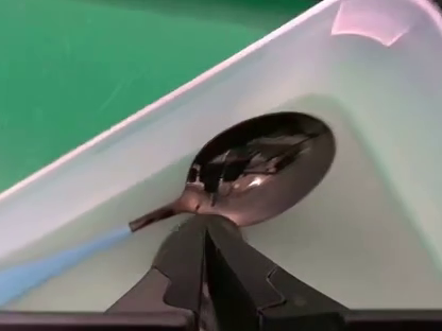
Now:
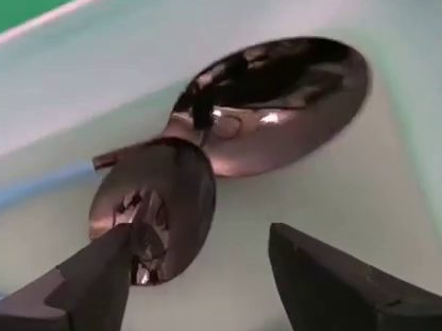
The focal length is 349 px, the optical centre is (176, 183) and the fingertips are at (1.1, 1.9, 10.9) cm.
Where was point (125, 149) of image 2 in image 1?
[155, 212]
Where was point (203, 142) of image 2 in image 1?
[213, 202]
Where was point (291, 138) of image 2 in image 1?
[277, 193]
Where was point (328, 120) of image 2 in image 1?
[306, 176]
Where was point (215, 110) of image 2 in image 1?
[217, 178]
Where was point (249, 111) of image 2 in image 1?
[240, 176]
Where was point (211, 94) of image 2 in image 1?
[211, 166]
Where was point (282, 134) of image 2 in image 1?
[267, 191]
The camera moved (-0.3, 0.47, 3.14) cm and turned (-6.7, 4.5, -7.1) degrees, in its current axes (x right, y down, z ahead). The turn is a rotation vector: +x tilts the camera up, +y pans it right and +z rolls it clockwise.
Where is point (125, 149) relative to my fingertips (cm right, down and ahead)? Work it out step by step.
Match in image 1: (155, 212)
Lens distortion: small
With the camera's turn undone = (155, 212) rotated by (6.7, -4.5, 7.1) degrees = (127, 167)
Disparity in y = 167 - 149 = 18 px
Pixels from centre = 167 - 183 = -16 px
Depth = (focal length × move down - pixels from centre × move ahead) / disparity = (349 × 0.47 - (-16) × 3.14) / 18 = (164.03 - (-50.24)) / 18 = 214.27 / 18 = 11.9 cm
Right of the camera = (x - centre x) × depth / focal length = (125 - 176) × 11.9 / 349 = -1.7 cm
Down from the camera = (y - centre y) × depth / focal length = (149 - 183) × 11.9 / 349 = -1.2 cm
Offset = (right, down, depth) - fingertips = (-1.7, -1.2, 11.9) - (1.1, 1.9, 10.9) = (-2.8, -3.1, 1.0) cm
Would the fingertips close on that exact spot? no
